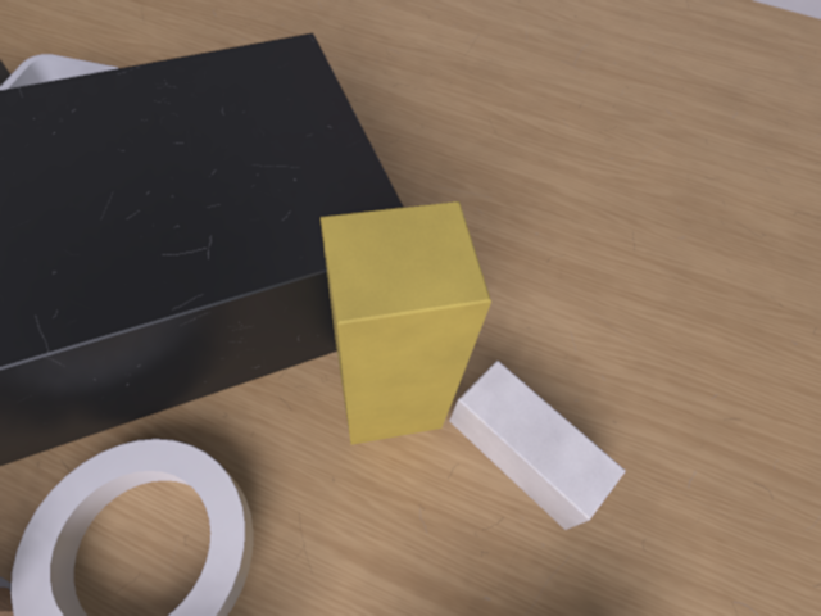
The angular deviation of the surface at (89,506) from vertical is 0°.
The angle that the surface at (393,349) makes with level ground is 90°.
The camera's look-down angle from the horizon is 60°.
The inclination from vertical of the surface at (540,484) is 1°.
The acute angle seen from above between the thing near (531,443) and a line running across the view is 44°.
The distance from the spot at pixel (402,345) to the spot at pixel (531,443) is 119 millimeters.
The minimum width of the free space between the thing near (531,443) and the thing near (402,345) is 6 millimeters.
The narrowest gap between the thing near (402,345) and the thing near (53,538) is 66 millimeters.
